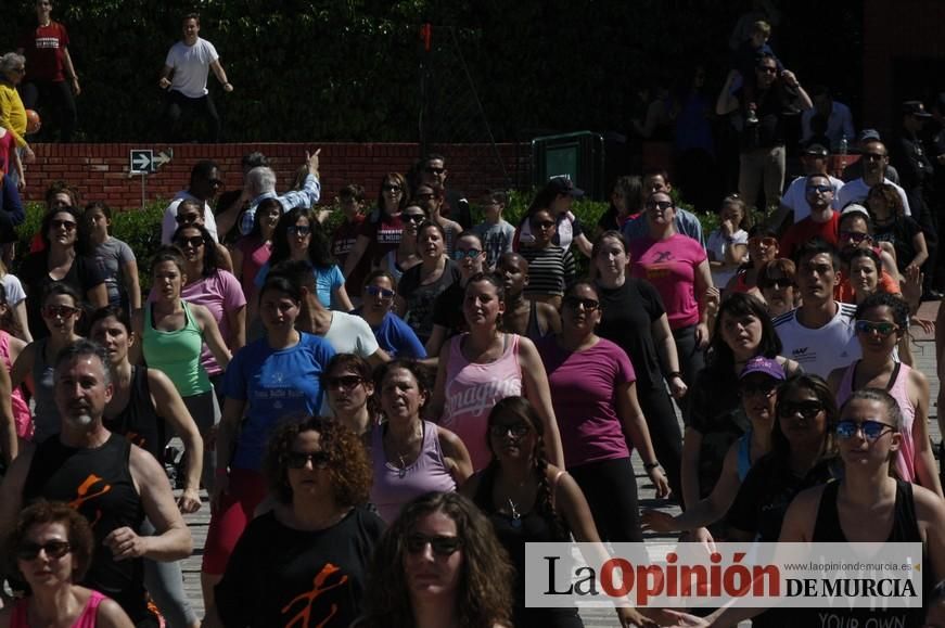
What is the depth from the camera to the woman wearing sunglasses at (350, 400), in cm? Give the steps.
Edges: (354, 354), (354, 433)
Real size parallel to the image plane ~ 33.6 cm
Size in pixels = 433 - 354 = 79 px
Focal length ~ 3000 px
Distance from the camera = focal length * real size / size in pixels = 3000 * 33.6 / 79 = 1275.9 cm
